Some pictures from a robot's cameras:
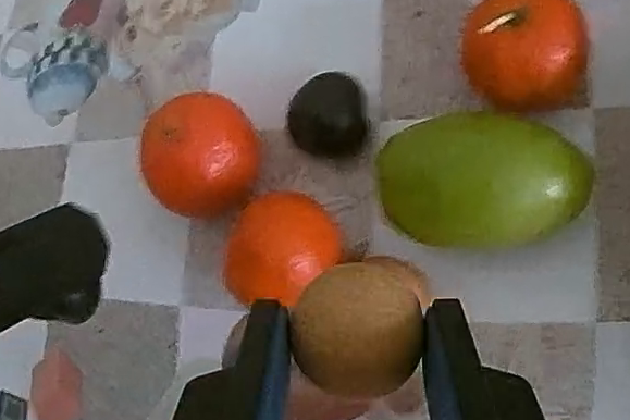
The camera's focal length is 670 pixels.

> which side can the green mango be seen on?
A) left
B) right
B
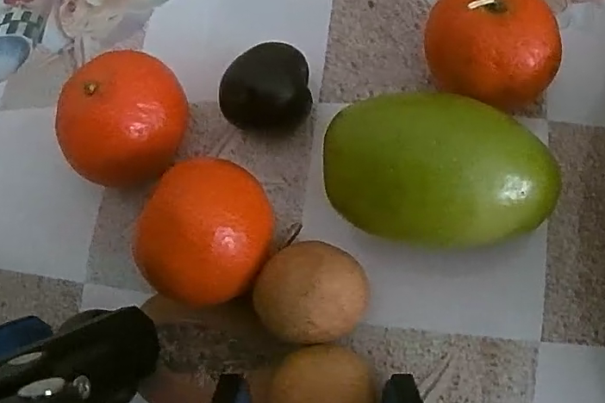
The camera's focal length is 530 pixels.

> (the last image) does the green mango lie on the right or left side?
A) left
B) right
B
